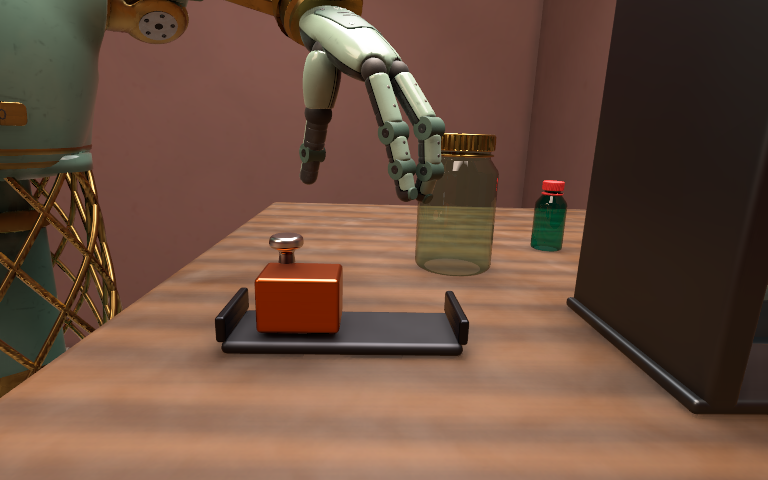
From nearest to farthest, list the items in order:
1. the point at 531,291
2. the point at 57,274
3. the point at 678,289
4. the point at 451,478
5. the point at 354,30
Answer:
1. the point at 451,478
2. the point at 678,289
3. the point at 354,30
4. the point at 531,291
5. the point at 57,274

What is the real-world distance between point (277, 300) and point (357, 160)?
1.578 metres

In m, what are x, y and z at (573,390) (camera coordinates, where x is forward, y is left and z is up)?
(0.226, -0.100, -0.080)

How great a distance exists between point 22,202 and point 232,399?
61.8 cm

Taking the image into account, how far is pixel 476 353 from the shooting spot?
26.2 cm

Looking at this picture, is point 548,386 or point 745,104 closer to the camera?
point 745,104

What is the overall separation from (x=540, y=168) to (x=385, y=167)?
61.7 centimetres

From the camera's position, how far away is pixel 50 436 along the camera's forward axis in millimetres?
181

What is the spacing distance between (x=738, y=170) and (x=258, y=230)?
0.499m

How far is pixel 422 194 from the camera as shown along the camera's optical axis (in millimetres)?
257

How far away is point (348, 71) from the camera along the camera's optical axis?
255 millimetres

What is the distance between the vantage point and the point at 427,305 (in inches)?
13.15

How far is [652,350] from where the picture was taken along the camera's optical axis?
0.244 meters

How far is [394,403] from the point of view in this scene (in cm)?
21.1

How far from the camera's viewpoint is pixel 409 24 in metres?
1.667

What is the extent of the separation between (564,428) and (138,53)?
6.453 ft

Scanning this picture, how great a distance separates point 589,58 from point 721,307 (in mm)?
1338

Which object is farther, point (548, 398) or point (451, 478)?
point (548, 398)

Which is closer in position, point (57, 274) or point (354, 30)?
point (354, 30)

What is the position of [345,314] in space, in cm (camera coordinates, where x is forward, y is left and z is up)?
(29.3, 2.6, -5.1)

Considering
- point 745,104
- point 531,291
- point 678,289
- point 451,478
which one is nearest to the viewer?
point 451,478

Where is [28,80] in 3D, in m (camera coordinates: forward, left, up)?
(0.451, 0.375, 0.168)

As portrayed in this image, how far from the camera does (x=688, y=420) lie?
8.05 inches
